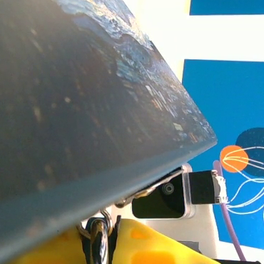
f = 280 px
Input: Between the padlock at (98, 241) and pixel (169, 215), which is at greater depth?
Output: pixel (169, 215)
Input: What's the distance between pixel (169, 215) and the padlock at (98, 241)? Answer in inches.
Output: approximately 5.2 inches
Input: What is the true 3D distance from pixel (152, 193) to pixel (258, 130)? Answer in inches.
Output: approximately 21.1 inches
